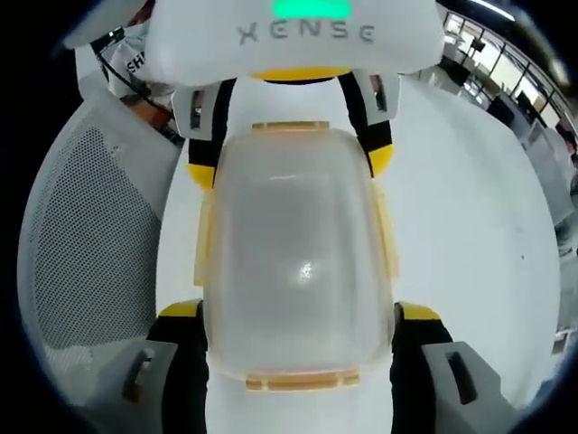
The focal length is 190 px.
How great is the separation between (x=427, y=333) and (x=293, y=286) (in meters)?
0.072

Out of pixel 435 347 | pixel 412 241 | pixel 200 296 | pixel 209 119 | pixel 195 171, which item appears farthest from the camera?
pixel 412 241

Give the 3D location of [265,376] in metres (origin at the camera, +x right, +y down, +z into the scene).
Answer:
(-0.017, 0.082, 0.075)

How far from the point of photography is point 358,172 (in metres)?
0.120

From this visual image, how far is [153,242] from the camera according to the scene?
0.196 meters

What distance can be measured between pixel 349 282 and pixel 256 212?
6.4 cm

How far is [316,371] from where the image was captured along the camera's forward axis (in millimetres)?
77

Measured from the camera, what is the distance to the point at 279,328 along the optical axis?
8.4 centimetres

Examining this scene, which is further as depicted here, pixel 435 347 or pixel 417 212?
pixel 417 212

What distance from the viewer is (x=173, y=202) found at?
19.6cm

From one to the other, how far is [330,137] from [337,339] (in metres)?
0.129

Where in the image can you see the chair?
(91, 235)

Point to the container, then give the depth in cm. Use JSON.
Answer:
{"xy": [293, 262], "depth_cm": 9.7}

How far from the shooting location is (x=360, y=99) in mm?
88

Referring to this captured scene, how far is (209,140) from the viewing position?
9.7 centimetres

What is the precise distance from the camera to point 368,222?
0.110 metres

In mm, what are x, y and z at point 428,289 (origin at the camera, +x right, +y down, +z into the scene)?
(140, 74, 159)

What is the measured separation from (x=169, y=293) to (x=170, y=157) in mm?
182

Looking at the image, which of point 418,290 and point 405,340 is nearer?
point 405,340
